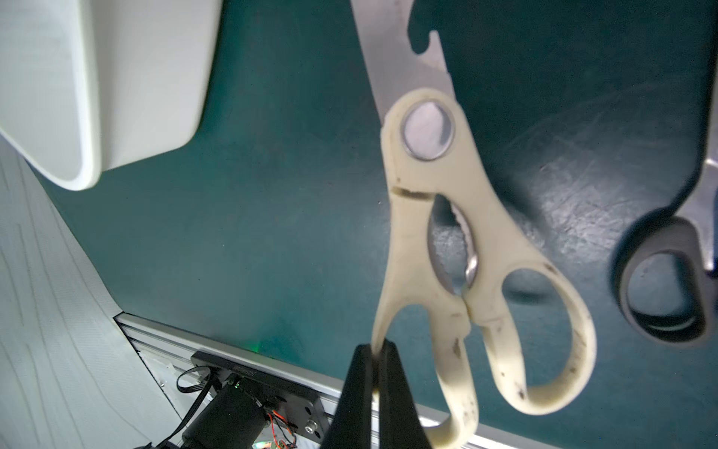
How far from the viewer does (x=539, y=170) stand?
10.5 cm

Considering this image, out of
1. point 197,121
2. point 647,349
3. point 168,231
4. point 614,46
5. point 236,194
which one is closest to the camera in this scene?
point 614,46

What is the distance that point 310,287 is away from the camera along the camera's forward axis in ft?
0.62

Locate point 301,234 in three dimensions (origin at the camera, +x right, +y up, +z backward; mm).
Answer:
(-40, -8, -172)

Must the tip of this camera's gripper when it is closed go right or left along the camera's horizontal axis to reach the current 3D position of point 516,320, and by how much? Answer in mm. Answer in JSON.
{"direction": "right", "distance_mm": 82}

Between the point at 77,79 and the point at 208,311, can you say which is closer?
the point at 77,79

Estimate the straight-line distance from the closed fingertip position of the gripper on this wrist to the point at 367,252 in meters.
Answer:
0.07

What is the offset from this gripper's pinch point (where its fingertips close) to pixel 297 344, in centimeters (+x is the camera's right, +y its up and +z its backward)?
(-5.6, -5.1, -13.0)

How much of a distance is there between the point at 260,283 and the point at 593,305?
214 mm

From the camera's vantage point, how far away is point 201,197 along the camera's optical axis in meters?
0.20

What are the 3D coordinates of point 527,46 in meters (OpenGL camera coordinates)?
(0.062, 0.060, -0.092)

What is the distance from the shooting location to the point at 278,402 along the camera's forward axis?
0.25 m

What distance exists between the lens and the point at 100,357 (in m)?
0.40

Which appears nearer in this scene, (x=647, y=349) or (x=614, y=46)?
(x=614, y=46)

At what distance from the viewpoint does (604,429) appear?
135 mm

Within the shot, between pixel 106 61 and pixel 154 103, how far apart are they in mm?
30

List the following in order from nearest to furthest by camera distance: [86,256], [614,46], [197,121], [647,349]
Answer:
1. [614,46]
2. [647,349]
3. [197,121]
4. [86,256]

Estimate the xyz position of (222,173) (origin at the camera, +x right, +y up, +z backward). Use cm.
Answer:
(-9.8, 3.3, -18.0)

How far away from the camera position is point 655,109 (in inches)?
3.36

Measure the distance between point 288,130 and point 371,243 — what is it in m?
0.08

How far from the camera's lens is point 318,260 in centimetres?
17.5

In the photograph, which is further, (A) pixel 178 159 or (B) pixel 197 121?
(A) pixel 178 159

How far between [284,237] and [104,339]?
44.2cm

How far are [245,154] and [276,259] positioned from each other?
74 millimetres

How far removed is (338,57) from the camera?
0.12 m

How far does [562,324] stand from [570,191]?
6.4 centimetres

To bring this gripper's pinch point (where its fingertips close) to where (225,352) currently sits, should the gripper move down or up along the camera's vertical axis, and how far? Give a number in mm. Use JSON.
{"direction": "down", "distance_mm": 83}
